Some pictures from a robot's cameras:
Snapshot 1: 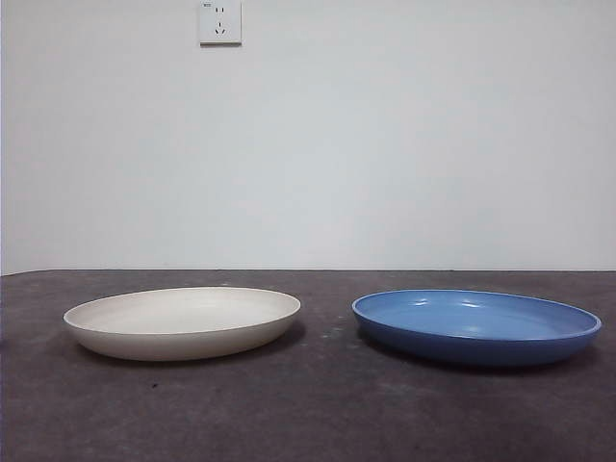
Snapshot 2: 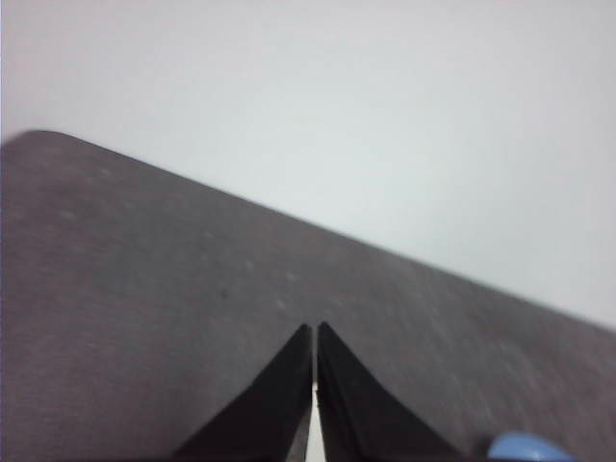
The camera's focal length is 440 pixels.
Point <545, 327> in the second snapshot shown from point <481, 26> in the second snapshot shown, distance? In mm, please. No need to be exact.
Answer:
585 millimeters
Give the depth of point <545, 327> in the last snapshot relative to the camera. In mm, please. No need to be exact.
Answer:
879 millimeters
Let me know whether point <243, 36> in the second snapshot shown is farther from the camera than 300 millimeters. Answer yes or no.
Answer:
yes
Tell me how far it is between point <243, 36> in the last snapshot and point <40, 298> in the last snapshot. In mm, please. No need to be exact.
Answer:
447 millimeters
